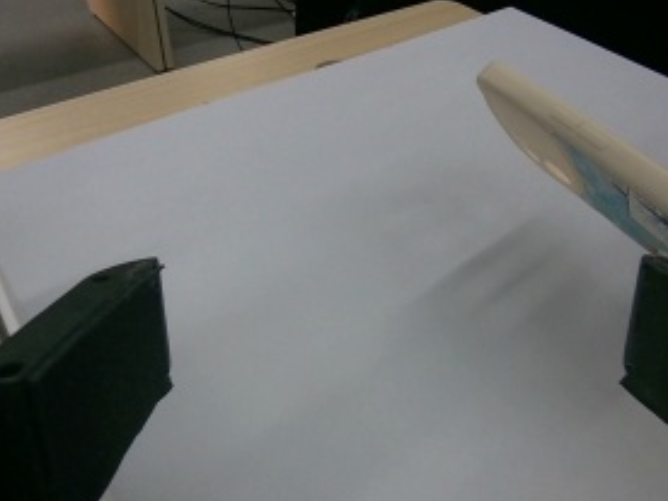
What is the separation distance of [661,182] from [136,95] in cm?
41.6

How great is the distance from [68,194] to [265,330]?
16.2cm

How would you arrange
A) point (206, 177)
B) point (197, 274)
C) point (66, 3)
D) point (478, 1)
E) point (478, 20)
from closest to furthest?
point (197, 274) → point (206, 177) → point (478, 20) → point (478, 1) → point (66, 3)

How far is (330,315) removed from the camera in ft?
0.92

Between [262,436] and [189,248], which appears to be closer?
[262,436]

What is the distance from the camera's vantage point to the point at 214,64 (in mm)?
506

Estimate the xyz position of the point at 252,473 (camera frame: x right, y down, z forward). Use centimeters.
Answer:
(-3.3, 9.3, 22.1)

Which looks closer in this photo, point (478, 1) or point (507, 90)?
point (507, 90)

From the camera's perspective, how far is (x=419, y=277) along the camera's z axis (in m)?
0.30

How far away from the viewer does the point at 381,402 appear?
24.7 cm

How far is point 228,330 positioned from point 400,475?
10.9cm

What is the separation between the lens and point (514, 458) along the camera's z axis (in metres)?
0.23

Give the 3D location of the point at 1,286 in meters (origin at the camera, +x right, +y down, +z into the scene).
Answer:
(-0.103, 0.011, 0.166)

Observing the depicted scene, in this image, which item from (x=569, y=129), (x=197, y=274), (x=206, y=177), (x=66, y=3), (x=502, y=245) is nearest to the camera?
(x=569, y=129)

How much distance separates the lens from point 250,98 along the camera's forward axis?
0.43 m

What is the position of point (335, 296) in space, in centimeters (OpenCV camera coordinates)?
(0.1, 2.5, 29.0)

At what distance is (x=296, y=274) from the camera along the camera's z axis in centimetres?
29.9

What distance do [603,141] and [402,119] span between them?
0.24 meters

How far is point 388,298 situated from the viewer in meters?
0.29

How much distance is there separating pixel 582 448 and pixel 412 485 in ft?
0.27

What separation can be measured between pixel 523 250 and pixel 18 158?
361 mm

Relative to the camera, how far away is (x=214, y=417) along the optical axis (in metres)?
0.24

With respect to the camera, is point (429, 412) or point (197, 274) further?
point (197, 274)
